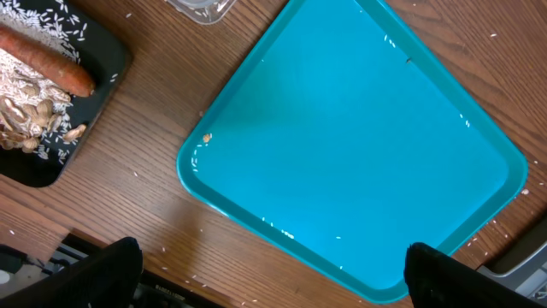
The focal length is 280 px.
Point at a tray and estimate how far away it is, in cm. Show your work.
Pixel: (357, 162)
Edge pixels: (286, 250), (433, 57)
Size in the image = √((433 - 286)² + (250 - 57)²) = 243 px
True size ≈ 30.3 cm
Distance = focal length · true size / size in the image = 280 · 30.3 / 243 = 34.9 cm
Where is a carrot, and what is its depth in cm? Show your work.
Pixel: (60, 69)
Edge pixels: (38, 71), (51, 49)
Size in the image = √((51 - 38)² + (71 - 49)²) = 26 px
True size ≈ 2.4 cm
Distance = focal length · true size / size in the image = 280 · 2.4 / 26 = 25.8 cm
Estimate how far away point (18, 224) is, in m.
0.338
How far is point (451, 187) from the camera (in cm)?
39.5
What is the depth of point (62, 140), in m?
0.303
